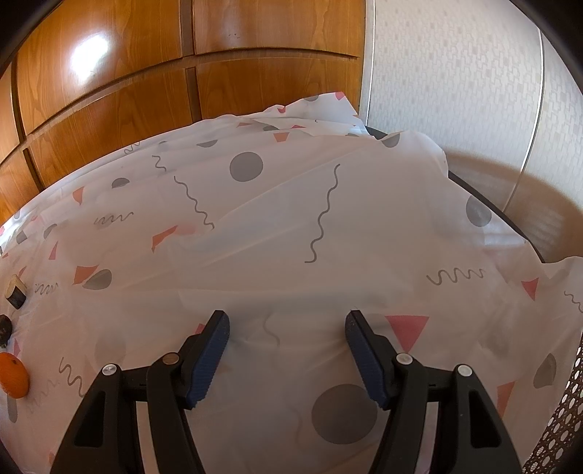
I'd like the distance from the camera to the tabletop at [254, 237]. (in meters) 0.16
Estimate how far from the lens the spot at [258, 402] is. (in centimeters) 9
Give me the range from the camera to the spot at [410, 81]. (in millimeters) 301
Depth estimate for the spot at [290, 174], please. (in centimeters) 18
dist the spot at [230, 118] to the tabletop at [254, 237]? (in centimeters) 32
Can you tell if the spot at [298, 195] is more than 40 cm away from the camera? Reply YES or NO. NO
